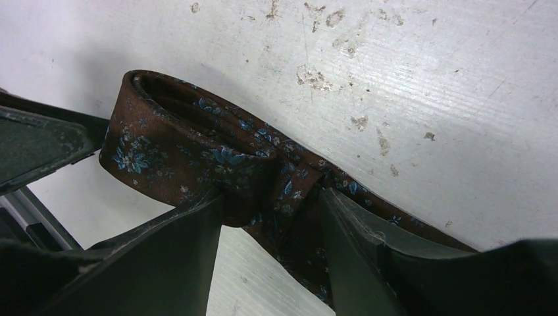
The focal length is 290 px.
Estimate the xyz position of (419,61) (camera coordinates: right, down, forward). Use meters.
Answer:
(0.066, -0.044, 0.131)

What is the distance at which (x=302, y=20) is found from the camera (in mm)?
157

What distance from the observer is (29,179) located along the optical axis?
0.118m

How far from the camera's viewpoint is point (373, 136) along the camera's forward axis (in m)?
0.143

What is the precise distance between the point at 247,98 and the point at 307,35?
5.1 cm

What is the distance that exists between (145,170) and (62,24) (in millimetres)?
230

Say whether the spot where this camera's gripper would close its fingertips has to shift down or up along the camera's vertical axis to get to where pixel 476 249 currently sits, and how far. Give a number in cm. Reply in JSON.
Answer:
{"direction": "down", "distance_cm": 2.3}

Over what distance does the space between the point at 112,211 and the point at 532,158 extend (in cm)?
28.5

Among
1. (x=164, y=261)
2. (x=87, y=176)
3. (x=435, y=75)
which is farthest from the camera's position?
(x=87, y=176)

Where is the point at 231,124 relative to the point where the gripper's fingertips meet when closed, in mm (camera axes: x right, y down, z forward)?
(-23, -37, 13)

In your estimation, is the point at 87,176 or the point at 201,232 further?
the point at 87,176

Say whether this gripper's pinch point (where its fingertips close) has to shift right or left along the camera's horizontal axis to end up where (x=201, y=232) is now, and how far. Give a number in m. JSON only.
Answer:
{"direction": "left", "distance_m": 0.026}

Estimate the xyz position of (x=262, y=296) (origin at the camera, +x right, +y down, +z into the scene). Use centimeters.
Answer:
(-0.9, 8.7, 17.9)

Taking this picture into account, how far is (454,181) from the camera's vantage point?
12.7cm

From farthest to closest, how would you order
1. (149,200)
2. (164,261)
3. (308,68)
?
(149,200), (308,68), (164,261)

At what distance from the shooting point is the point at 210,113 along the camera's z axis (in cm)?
16.3

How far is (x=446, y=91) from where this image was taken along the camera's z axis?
12.7 centimetres

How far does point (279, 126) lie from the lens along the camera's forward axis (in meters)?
0.167

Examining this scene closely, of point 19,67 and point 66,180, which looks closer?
point 66,180

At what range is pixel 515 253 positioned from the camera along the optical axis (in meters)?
0.034

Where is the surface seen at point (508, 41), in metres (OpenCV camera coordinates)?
(0.095, -0.048, 0.116)

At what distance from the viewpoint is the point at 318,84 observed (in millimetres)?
155

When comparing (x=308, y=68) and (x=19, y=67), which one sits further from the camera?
(x=19, y=67)

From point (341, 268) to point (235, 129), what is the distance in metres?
0.092

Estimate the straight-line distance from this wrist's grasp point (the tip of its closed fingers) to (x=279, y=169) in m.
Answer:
0.015

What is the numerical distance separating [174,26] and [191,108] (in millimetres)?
80

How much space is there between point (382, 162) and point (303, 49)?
74 mm
